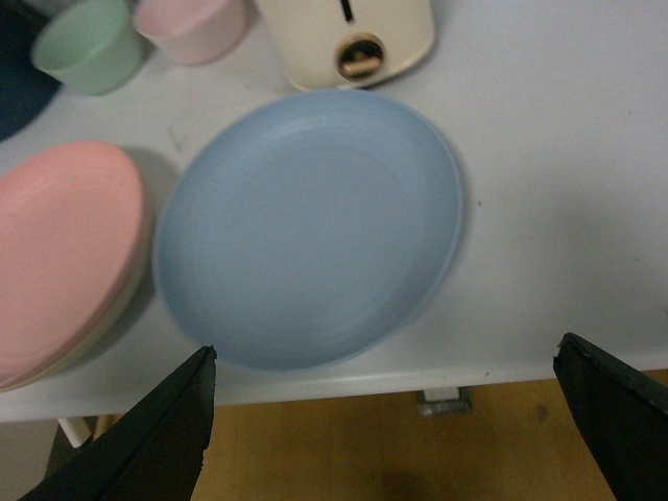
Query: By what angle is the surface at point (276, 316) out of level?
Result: 7°
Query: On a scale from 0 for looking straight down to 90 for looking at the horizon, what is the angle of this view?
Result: 31°
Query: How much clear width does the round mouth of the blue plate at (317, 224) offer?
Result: 22cm
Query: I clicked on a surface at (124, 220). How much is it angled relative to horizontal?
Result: 5°
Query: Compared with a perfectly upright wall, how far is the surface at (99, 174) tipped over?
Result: 58°
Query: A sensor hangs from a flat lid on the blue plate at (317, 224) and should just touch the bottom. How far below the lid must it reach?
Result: 2cm
